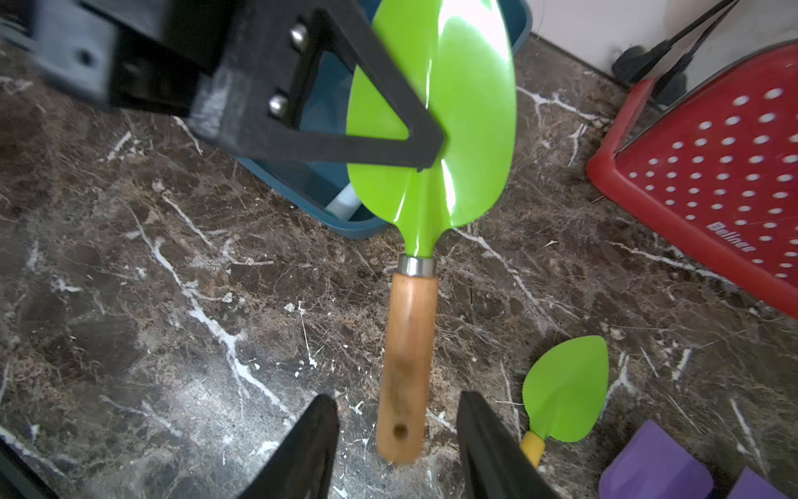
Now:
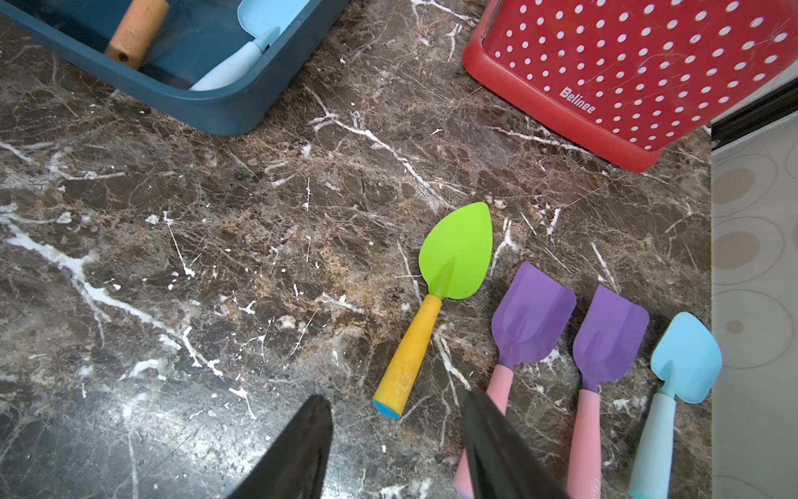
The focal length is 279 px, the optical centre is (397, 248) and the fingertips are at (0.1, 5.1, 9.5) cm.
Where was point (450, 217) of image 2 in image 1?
[561, 347]
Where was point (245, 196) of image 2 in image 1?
[365, 294]
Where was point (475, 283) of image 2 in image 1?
[584, 428]
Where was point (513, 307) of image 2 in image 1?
[625, 469]
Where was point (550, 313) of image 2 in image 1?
[673, 486]
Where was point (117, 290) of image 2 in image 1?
[257, 369]
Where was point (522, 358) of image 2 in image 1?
out of view
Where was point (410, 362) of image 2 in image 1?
out of view
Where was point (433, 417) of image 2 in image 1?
out of view
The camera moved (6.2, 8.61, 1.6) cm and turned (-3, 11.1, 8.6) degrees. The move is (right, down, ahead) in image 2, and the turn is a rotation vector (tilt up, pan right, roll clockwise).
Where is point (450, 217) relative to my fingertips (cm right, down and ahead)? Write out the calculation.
In image 1: (561, 347)
Lens distortion: small, but non-square pixels can throw off triangulation
Estimated depth ≈ 29.5 cm
Right of the camera ≈ 5.6 cm
Down from the camera ≈ -3.0 cm
From the fingertips = (right, down, depth) − fingertips = (5.6, -3.0, 29.5) − (0.1, 5.1, 9.5) = (5.5, -8.1, 20.0) cm
Between the fingers? no
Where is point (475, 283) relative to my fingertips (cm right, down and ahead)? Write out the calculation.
In image 1: (584, 428)
Lens distortion: small, but non-square pixels can throw off triangulation
Estimated depth ≈ 28.7 cm
Right of the camera ≈ 8.0 cm
Down from the camera ≈ 3.4 cm
From the fingertips = (right, down, depth) − fingertips = (8.0, 3.4, 28.7) − (0.1, 5.1, 9.5) = (7.9, -1.7, 19.2) cm
Between the fingers? no
